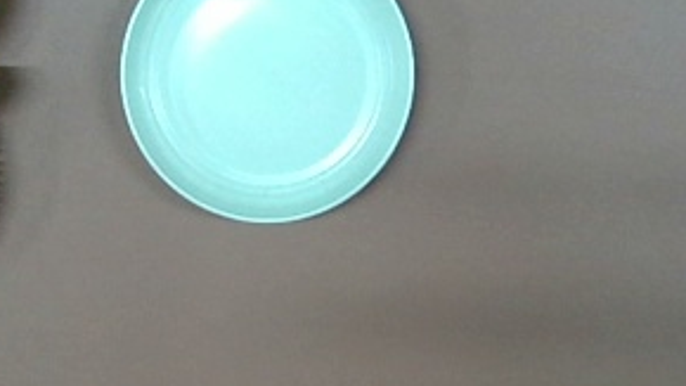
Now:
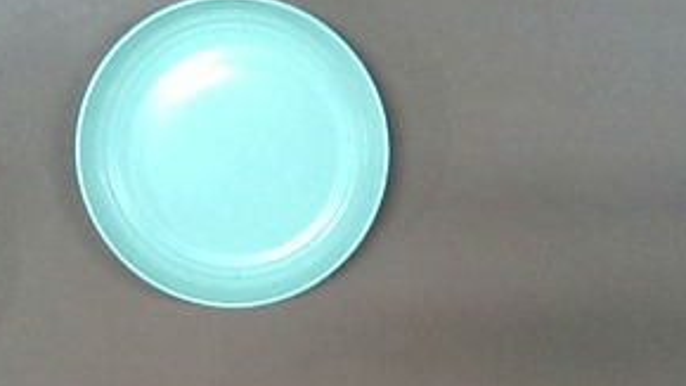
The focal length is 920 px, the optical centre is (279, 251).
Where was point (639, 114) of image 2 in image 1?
[647, 59]
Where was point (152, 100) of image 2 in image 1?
[193, 24]
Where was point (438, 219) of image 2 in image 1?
[455, 149]
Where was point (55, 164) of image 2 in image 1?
[98, 81]
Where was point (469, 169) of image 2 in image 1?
[486, 103]
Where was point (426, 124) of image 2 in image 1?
[449, 59]
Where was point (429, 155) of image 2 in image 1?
[449, 88]
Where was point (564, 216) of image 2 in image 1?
[571, 152]
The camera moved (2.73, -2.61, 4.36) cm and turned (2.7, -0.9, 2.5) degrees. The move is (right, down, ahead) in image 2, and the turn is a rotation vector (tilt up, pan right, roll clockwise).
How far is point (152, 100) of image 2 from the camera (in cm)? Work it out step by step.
Same point in image 1: (193, 24)
Lens distortion: small
With the camera's turn undone = (193, 24) rotated by (-2.7, 0.9, -2.5) degrees = (200, 73)
Disparity in x = 200 - 152 = 48 px
Pixels from centre = 200 - 279 = -79 px
Depth = (focal length × move right - pixels from centre × move ahead) / disparity = (920 × 2.73 - (-79) × 4.36) / 48 = (2511.6 - (-344.44)) / 48 = 2856.04 / 48 = 59.5 cm
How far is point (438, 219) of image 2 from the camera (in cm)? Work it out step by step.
Same point in image 1: (455, 149)
Lens distortion: small
With the camera's turn undone = (455, 149) rotated by (-2.7, 0.9, -2.5) degrees = (466, 185)
Disparity in y = 185 - 219 = -34 px
Pixels from centre = 185 - 251 = -66 px
Depth = (focal length × move down - pixels from centre × move ahead) / disparity = (920 × (-2.61) - (-66) × 4.36) / (-34) = (-2401.2 - (-287.76)) / (-34) = -2113.44 / (-34) = 62.2 cm
